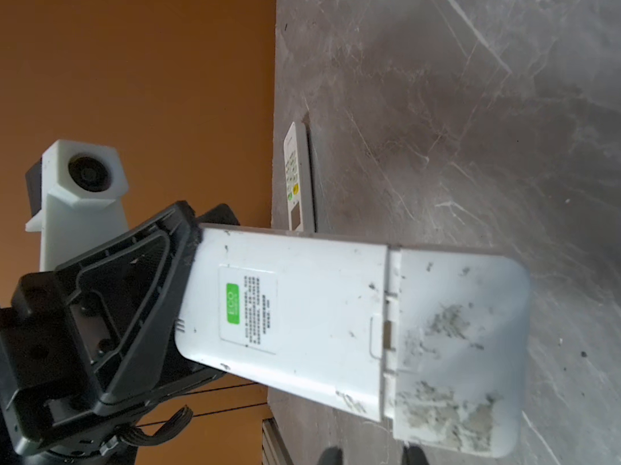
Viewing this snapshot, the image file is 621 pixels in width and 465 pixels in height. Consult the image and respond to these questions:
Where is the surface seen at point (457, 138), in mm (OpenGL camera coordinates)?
(81, 48, -202)

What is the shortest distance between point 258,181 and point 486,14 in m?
0.498

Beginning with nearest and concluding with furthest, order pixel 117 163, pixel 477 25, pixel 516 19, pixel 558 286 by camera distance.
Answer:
pixel 558 286, pixel 516 19, pixel 477 25, pixel 117 163

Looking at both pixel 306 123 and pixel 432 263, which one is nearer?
pixel 432 263

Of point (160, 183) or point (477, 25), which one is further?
point (160, 183)

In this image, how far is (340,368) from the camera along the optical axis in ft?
0.418

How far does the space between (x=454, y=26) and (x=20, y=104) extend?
1.886 ft

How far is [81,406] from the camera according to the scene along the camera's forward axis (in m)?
0.184

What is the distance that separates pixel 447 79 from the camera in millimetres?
212

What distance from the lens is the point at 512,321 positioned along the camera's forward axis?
3.70 inches

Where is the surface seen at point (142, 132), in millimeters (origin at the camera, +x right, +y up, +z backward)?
(-234, 134, -607)

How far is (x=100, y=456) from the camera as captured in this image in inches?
9.02

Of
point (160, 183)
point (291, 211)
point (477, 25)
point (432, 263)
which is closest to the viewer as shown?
point (432, 263)

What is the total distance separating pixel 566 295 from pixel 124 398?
0.188 metres

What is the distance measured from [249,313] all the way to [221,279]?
0.018 m

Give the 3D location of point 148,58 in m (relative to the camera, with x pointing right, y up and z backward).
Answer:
(-0.224, 0.232, -0.605)

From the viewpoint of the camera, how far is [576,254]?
0.134m

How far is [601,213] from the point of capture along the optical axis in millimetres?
125

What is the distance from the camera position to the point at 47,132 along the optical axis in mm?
577

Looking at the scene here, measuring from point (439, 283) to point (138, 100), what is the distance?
23.65 inches

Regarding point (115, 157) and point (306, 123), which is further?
point (306, 123)

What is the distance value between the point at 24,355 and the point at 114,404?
0.136 ft

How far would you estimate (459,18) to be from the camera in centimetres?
20.3
